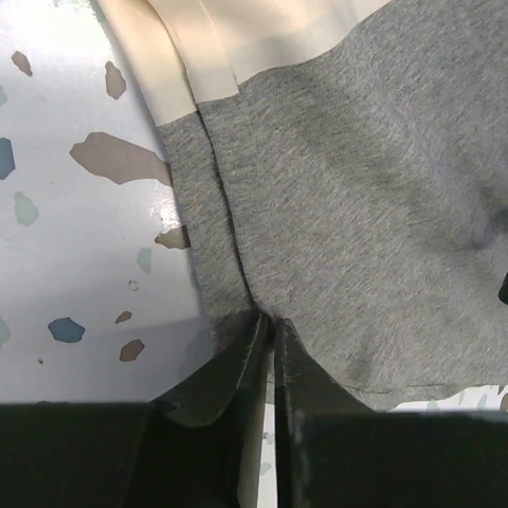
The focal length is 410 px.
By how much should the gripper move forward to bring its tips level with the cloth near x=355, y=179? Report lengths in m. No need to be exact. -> 0.04 metres
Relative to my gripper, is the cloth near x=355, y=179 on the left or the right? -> right
